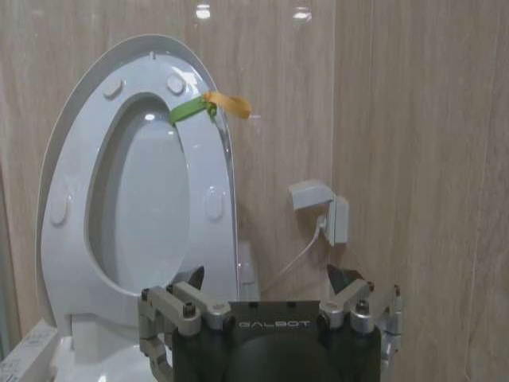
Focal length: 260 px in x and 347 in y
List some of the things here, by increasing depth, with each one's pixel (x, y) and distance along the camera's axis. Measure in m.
green and yellow strap: [239, 107], 0.503 m
white toilet: [131, 200], 0.564 m
white wall socket: [313, 192], 0.727 m

